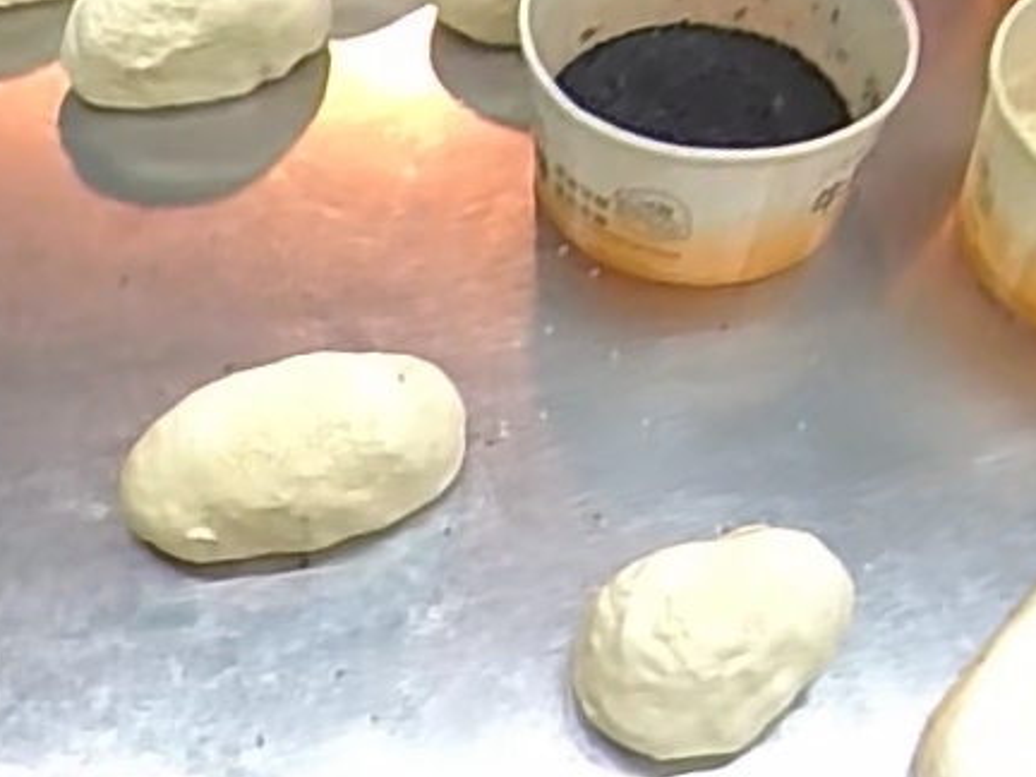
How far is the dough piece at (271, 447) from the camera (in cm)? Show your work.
Edges: (119, 504), (467, 411)
True span ≈ 11.0 cm
Span in pixels = √((467 - 119)² + (504 - 411)²) = 360 px
Focal length ≈ 1480 px
Distance = focal length × true span / span in pixels = 1480 × 11.0 / 360 = 45.2 cm
